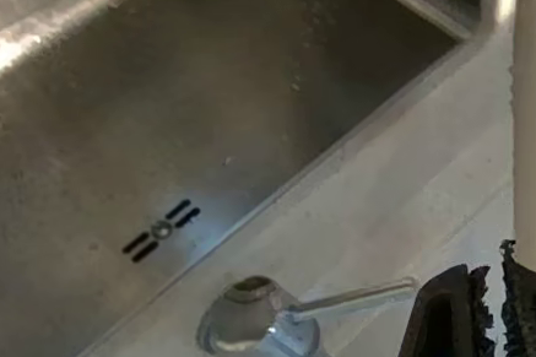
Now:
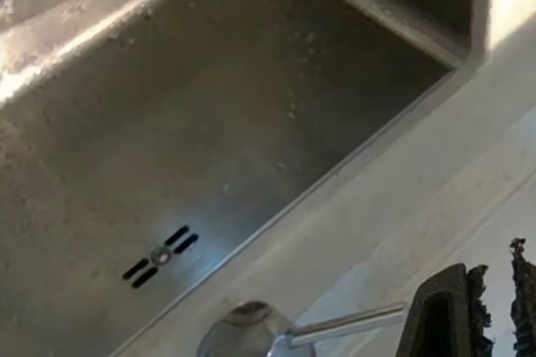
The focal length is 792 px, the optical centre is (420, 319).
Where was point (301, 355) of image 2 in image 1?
[304, 331]
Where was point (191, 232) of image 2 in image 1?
[193, 206]
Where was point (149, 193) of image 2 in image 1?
[149, 165]
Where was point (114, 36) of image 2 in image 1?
[114, 5]
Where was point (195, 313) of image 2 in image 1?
[196, 288]
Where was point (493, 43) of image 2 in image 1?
[503, 14]
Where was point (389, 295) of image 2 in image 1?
[395, 271]
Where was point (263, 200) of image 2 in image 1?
[266, 174]
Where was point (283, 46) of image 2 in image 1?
[288, 16]
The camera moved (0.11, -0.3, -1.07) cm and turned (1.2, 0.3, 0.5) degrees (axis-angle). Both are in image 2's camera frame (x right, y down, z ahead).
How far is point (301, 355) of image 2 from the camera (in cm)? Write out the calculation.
In image 1: (304, 331)
Lens distortion: small
With the camera's turn undone = (304, 331) rotated by (-1.2, -0.3, -0.5) degrees = (300, 349)
Shift in y = 349 - 355 = -6 px, too small to triangulate
Depth by eye ≈ 43.6 cm
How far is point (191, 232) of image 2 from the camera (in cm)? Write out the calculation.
In image 1: (193, 206)
Lens distortion: small
With the camera's turn undone = (193, 206) rotated by (-1.2, -0.3, -0.5) degrees = (188, 225)
Shift in y = 225 - 232 = -7 px, too small to triangulate
Depth by eye ≈ 49.0 cm
